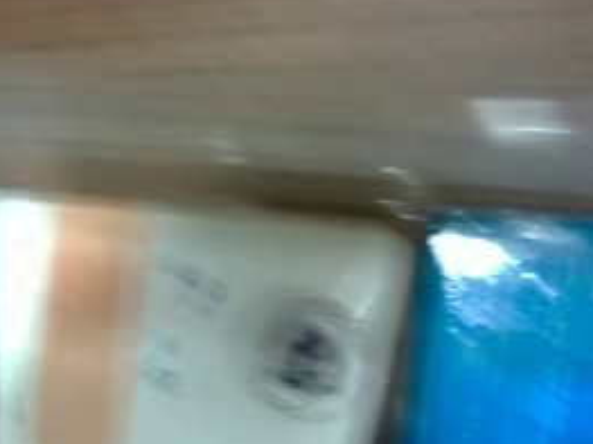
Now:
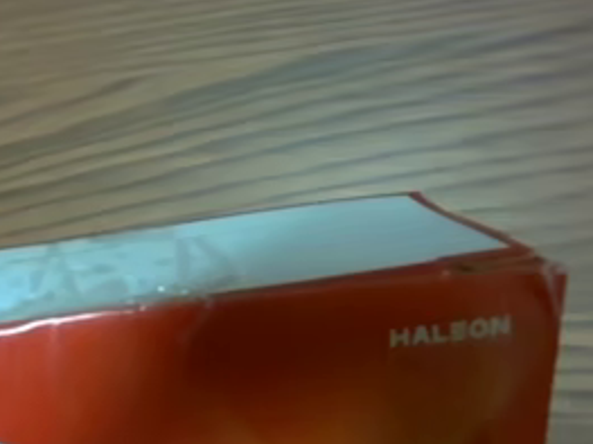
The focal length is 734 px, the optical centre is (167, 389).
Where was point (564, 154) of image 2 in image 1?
out of view
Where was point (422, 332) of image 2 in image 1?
moved
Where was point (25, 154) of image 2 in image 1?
out of view
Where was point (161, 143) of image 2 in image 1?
out of view
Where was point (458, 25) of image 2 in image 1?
out of view
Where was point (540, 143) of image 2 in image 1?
out of view
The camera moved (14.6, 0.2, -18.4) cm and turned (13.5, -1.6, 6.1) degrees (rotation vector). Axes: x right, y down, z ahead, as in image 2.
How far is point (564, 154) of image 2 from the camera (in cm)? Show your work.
Match in image 1: out of view, so can't triangulate
Depth by eye: about 29.7 cm
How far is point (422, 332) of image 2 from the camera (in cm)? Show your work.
Match in image 1: it moved, so can't triangulate
Depth by eye: about 6.0 cm
